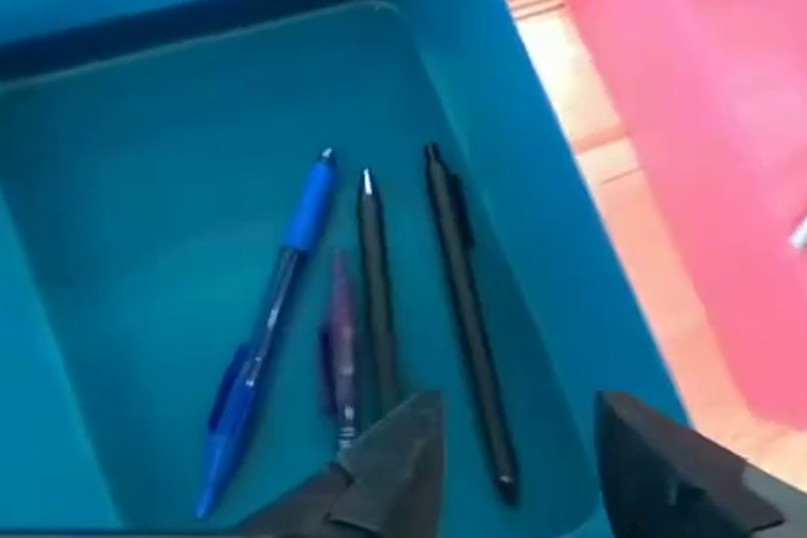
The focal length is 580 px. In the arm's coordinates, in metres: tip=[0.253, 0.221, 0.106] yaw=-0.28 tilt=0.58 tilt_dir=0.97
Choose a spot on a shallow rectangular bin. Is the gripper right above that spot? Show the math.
Shallow rectangular bin: pixel (96, 258)
Spot straight below the gripper: (441, 428)
Offset right in the picture ≈ -0.129 m
Offset up in the picture ≈ 0.061 m
Picture right, in the arm's axes = (cos(yaw), sin(yaw)) = (cos(-0.28), sin(-0.28)) = (0.961, -0.276)
Picture up, in the arm's axes = (-sin(yaw), cos(yaw)) = (0.276, 0.961)
Move = offset right * picture right + offset up * picture up = -0.129 * (0.961, -0.276) + 0.061 * (0.276, 0.961) = (-0.107, 0.094) m
New position = tip + move = (0.253, 0.221) + (-0.107, 0.094) = (0.146, 0.315) m
Length of the move = sqrt((-0.107)^2 + 0.094^2) = 0.142 m
Lined up (within 0.02 m)? 0.142 >= 0.02, so no
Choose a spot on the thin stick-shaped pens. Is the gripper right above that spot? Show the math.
Thin stick-shaped pens: pixel (376, 283)
Spot straight below the gripper: (441, 428)
Offset right in the picture ≈ -0.027 m
Offset up in the picture ≈ 0.056 m
Picture right, in the arm's axes = (cos(yaw), sin(yaw)) = (cos(-0.28), sin(-0.28)) = (0.961, -0.276)
Picture up, in the arm's axes = (-sin(yaw), cos(yaw)) = (0.276, 0.961)
Move = offset right * picture right + offset up * picture up = -0.027 * (0.961, -0.276) + 0.056 * (0.276, 0.961) = (-0.010, 0.061) m
New position = tip + move = (0.253, 0.221) + (-0.010, 0.061) = (0.243, 0.282) m
Length of the move = sqrt((-0.010)^2 + 0.061^2) = 0.062 m
Lined up (within 0.02 m)? 0.062 >= 0.02, so no
